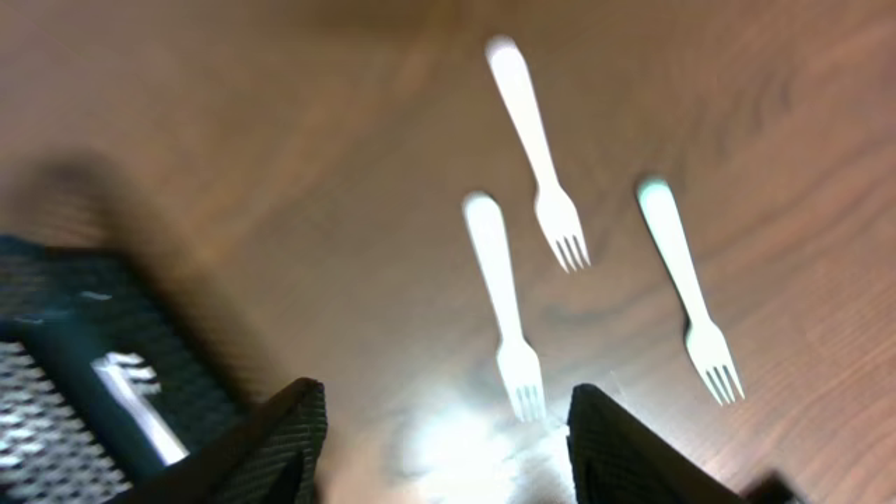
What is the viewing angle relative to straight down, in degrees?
7 degrees.
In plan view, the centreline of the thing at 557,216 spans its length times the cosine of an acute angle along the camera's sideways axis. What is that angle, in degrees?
70 degrees.
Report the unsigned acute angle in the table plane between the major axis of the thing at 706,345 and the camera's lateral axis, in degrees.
68 degrees.
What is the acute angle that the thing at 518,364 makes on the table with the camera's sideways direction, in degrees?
77 degrees.
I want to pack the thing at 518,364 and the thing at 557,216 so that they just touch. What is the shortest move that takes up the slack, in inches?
0.9 inches.
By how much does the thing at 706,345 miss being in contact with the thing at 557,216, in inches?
1.6 inches.
